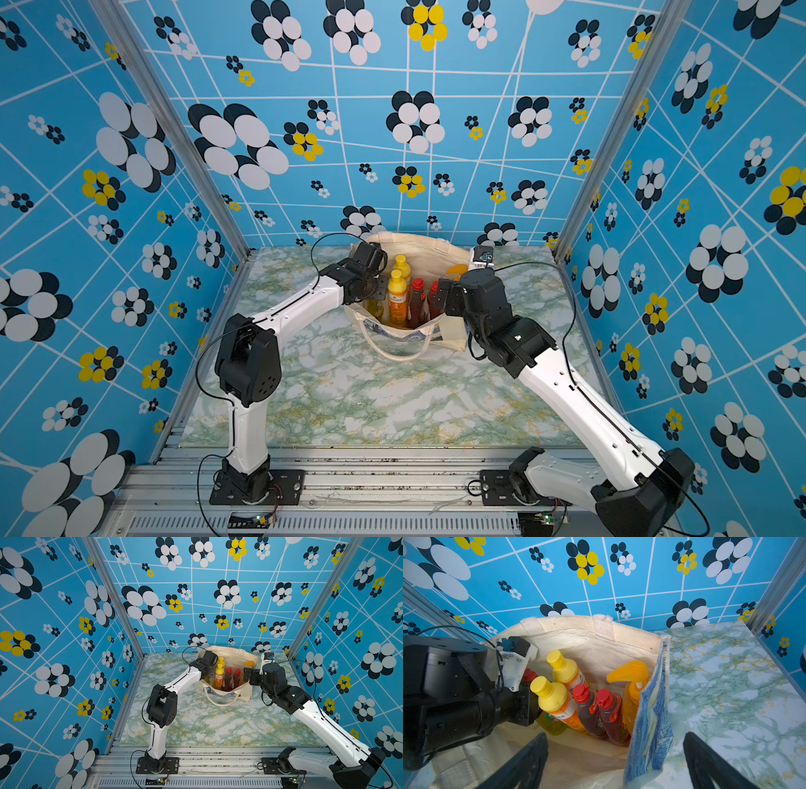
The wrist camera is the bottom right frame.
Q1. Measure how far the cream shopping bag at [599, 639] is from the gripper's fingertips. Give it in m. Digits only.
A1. 0.167

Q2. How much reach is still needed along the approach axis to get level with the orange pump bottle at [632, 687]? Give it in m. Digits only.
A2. 0.114

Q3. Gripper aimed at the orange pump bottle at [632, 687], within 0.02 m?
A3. no

